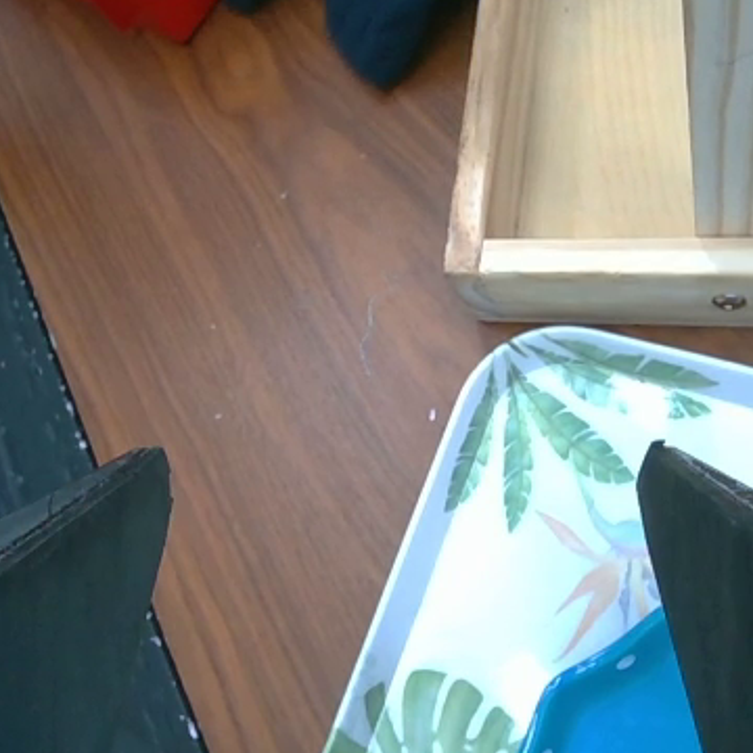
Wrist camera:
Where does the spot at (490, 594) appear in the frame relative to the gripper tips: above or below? below
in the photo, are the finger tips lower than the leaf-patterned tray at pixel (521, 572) no
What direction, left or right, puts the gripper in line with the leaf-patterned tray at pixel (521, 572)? right
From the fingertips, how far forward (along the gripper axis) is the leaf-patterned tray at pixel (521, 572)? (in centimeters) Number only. 6.5
